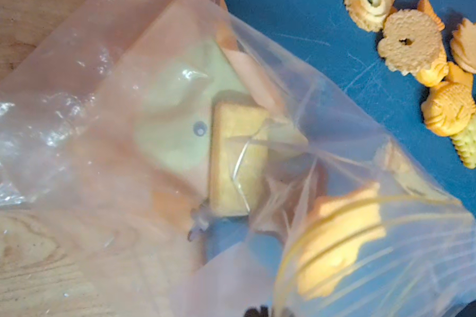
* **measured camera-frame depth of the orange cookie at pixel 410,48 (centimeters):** 24.5
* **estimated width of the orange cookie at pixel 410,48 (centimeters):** 4.2
